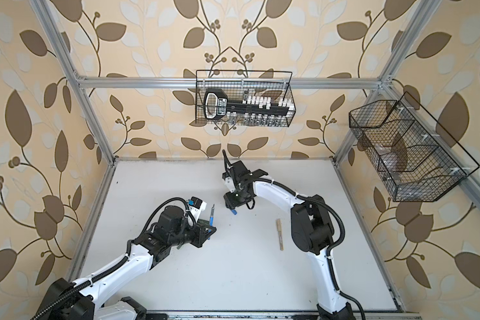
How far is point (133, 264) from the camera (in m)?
0.54
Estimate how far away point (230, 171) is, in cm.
85.1
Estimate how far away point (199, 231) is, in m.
0.71
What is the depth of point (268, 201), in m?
0.71
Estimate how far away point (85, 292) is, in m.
0.44
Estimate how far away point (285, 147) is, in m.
1.20
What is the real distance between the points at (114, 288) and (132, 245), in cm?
11.6
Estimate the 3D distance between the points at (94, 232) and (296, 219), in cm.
80.3
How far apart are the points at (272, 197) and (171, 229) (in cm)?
29.6
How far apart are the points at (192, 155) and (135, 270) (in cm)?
79.1
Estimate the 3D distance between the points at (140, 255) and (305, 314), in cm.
58.0
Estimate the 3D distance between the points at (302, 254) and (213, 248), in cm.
38.5
